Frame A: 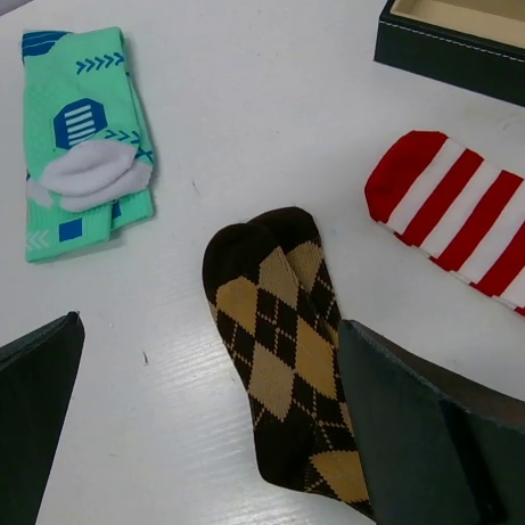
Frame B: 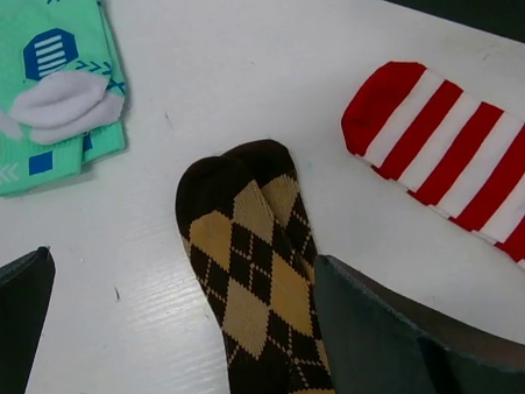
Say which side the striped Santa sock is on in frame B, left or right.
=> Right.
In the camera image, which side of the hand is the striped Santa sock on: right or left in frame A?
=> Right.
